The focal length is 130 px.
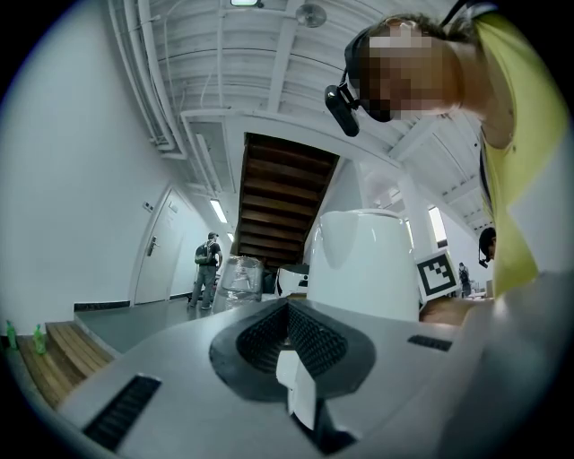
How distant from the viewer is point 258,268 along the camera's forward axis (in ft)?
5.66

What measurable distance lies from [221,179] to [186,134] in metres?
1.18

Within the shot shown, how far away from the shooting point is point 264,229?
8.288 feet

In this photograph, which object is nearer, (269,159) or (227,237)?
(269,159)

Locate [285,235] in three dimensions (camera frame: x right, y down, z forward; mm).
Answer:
(-20, 112, 2579)

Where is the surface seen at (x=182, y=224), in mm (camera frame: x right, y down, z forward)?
(-2345, -111, 2611)

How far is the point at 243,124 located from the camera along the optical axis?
1.30 meters

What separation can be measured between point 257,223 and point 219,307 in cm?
155.6

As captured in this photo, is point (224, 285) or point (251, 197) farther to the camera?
point (251, 197)

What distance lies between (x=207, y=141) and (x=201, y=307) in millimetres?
3044

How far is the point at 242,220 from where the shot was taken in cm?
241.9

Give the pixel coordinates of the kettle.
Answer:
[368, 261]

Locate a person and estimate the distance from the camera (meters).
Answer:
(207,268), 2.481 meters

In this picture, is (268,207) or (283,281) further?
(268,207)

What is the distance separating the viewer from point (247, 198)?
212.2 centimetres

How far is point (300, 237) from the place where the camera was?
8.633 ft

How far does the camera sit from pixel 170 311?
5.577 ft

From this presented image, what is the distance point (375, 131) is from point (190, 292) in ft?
16.69

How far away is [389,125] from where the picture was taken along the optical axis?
1200mm
